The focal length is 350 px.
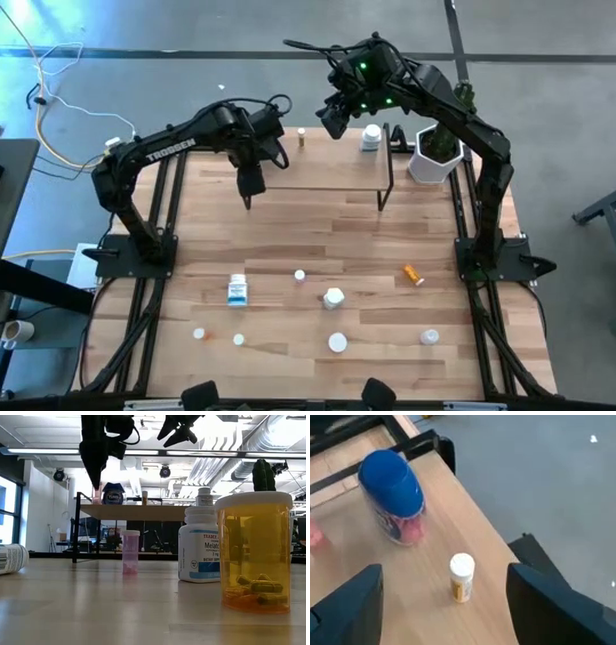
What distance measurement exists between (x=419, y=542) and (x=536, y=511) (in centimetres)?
124.0

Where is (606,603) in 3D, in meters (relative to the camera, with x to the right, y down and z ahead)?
(0.516, 0.264, 1.359)

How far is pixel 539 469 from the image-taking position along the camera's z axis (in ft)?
5.371

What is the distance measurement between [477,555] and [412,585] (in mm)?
69

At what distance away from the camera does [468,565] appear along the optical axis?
0.860 feet

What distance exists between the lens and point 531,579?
0.095 meters

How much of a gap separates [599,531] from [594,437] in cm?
50.7

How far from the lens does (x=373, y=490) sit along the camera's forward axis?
27.7 centimetres

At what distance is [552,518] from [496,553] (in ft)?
4.019

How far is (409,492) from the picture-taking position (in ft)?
0.916

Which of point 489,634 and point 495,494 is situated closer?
point 489,634

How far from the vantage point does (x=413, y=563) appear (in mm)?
339

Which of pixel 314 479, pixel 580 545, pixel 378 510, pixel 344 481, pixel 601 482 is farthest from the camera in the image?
pixel 601 482

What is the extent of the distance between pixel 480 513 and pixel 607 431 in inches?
62.90

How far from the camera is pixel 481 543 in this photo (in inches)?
13.80

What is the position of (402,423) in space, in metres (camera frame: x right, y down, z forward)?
(-0.107, -0.187, 0.598)

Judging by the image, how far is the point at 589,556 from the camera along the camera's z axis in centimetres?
144.2

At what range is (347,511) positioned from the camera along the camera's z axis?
366 mm

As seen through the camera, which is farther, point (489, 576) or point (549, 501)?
point (549, 501)

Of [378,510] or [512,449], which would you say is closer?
[378,510]

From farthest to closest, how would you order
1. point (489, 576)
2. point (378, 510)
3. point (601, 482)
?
point (601, 482)
point (489, 576)
point (378, 510)

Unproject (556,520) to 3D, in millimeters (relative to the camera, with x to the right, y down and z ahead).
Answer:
(379, -40, 1515)

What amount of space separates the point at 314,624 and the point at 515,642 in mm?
266
